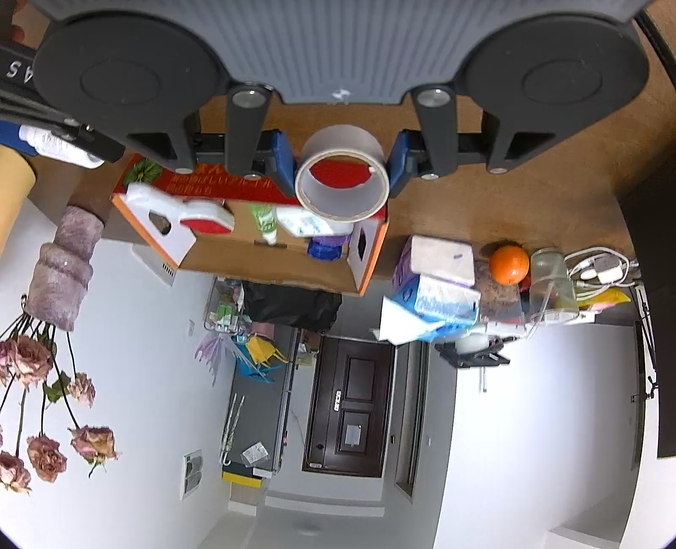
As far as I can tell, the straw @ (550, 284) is 40.9 cm from the camera.
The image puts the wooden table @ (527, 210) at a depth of 35.5 cm.
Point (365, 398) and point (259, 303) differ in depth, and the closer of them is point (259, 303).
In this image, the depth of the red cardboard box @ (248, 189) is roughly 30.6 cm.
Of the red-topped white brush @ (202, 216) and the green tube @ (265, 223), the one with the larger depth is the green tube.
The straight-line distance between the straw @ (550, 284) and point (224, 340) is 223.0 cm.
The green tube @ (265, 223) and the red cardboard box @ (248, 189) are 10.8 cm apart.
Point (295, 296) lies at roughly 157.7 cm from the camera.
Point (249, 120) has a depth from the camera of 7.0 cm.
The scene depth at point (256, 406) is 274.7 cm.
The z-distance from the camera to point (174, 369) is 157.3 cm.
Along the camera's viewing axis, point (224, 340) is 222.3 cm out.
